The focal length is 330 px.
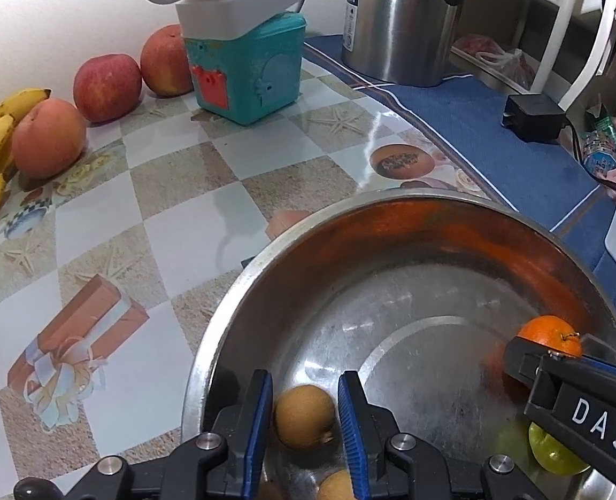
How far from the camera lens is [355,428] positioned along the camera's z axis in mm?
79

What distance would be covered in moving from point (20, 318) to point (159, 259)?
0.105 metres

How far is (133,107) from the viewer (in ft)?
0.923

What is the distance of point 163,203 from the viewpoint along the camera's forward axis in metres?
0.197

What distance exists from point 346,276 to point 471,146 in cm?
19.1

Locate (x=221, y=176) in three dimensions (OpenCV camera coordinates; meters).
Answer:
(-0.058, -0.050, 0.212)

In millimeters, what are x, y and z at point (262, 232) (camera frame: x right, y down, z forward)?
(-26, -10, 184)

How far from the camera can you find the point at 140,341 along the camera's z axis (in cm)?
14.4

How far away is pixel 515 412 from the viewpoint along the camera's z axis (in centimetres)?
12.9

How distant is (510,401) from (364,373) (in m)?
0.082

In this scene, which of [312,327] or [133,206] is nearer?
[312,327]

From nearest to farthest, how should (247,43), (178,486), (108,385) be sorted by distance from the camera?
(178,486), (108,385), (247,43)

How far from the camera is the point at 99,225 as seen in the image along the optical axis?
18.5 cm

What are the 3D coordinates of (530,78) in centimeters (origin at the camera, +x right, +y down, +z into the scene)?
(36.3, -30.0, 39.8)

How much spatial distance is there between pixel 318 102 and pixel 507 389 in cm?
26.5

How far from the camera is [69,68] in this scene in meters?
0.256

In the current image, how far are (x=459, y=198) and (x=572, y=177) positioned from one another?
0.222 metres

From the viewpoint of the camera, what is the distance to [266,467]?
0.111 metres

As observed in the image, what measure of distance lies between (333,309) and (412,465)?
3.85 inches

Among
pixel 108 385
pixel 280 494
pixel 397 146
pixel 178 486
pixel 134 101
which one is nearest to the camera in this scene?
pixel 178 486

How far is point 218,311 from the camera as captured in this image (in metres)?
0.122

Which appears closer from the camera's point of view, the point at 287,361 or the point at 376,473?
the point at 376,473

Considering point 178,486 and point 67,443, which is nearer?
point 178,486
